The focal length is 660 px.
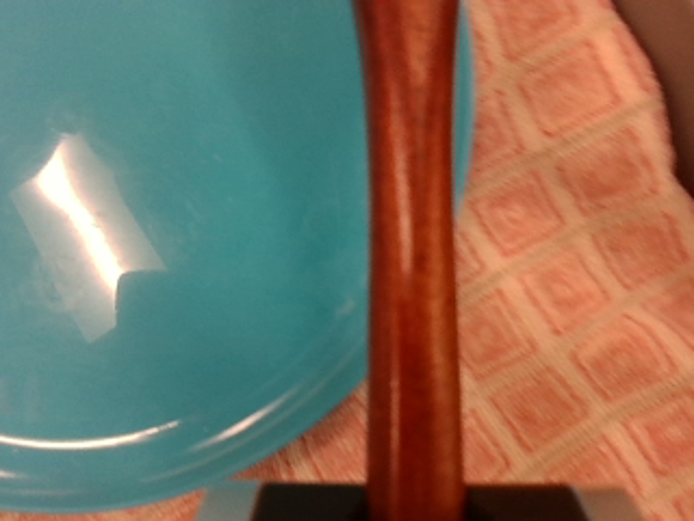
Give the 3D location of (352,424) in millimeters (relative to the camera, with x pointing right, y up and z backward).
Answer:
(-1, -38, -152)

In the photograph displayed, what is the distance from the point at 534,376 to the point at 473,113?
0.063m

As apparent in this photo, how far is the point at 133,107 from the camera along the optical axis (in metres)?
0.147

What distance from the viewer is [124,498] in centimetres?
14.8

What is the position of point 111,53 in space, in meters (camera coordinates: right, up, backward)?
(-0.054, 0.045, -0.146)

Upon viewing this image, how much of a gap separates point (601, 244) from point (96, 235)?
117 millimetres

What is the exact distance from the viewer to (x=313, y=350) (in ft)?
0.487

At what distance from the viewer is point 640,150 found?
149 mm

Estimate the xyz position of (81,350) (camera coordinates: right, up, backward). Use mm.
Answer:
(-62, -20, -150)

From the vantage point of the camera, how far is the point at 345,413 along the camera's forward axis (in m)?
0.152

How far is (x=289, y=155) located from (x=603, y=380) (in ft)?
0.293

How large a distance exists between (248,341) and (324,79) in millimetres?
61

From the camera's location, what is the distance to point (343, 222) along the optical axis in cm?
14.8

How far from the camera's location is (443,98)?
0.270 feet

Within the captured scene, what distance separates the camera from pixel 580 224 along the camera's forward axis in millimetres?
159

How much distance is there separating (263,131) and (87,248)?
47 millimetres

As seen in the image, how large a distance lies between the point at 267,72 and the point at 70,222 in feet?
0.181

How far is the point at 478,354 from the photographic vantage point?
0.520 feet
